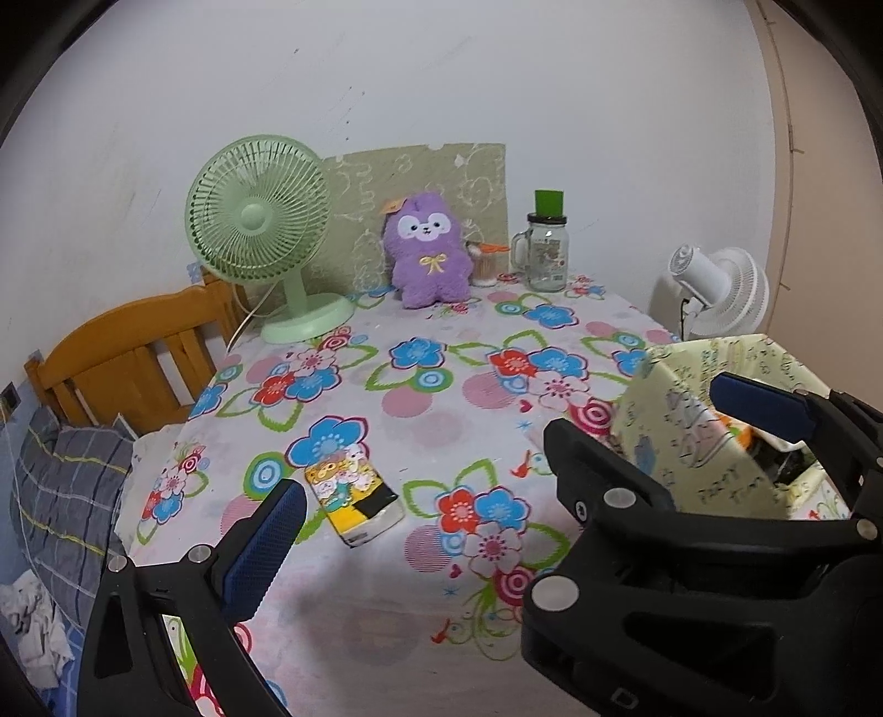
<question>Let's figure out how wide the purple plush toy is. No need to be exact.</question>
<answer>12 centimeters</answer>
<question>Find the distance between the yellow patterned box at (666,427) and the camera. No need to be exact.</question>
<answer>20 centimeters</answer>
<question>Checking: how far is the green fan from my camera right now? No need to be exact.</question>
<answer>34 centimeters</answer>
